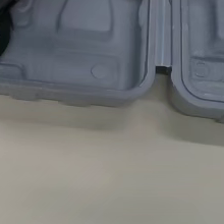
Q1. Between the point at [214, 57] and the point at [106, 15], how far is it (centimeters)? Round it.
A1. About 6 cm.

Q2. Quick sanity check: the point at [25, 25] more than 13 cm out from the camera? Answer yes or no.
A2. Yes.

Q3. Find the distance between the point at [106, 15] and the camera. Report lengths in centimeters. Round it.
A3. About 21 cm.

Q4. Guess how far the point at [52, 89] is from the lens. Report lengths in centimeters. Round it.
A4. About 18 cm.

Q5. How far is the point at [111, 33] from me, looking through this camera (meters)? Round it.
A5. About 0.21 m.

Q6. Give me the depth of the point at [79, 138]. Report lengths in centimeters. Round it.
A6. About 19 cm.

